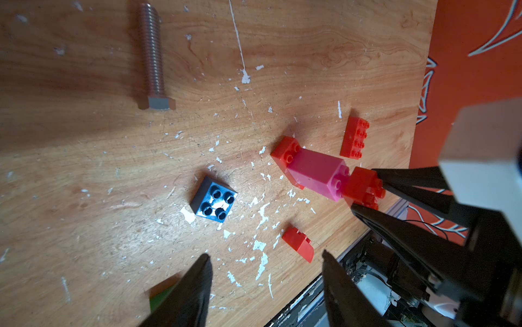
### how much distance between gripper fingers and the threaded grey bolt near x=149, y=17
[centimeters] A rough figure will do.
Around 16 centimeters

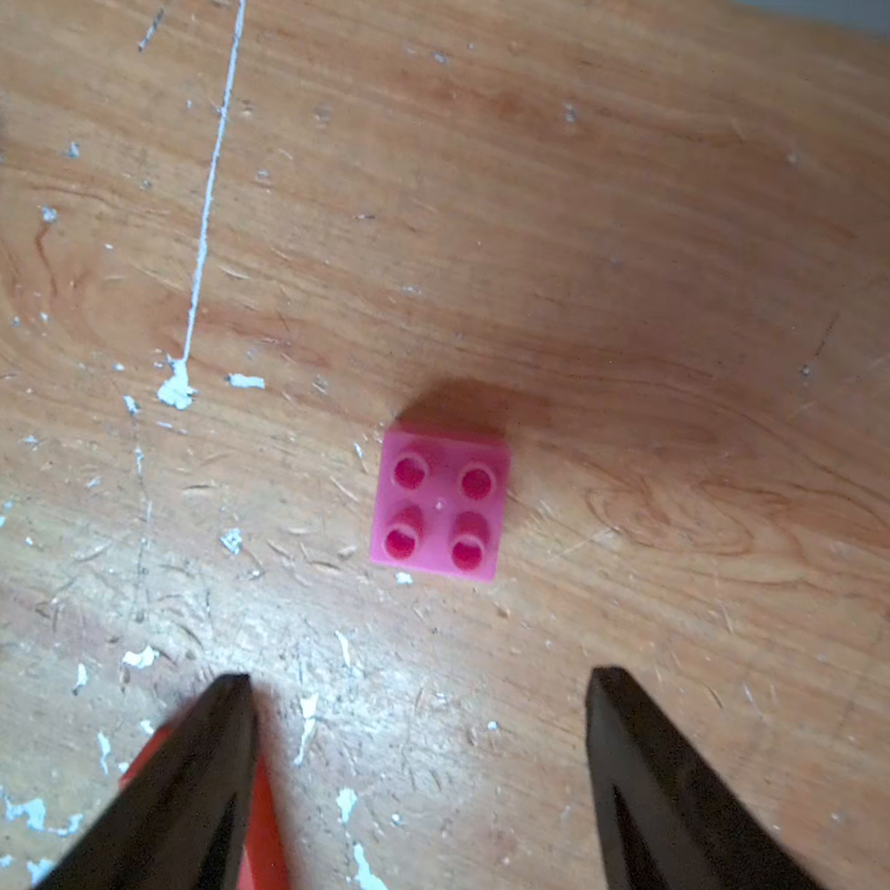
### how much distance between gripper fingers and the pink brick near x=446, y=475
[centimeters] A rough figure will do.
Around 5 centimeters

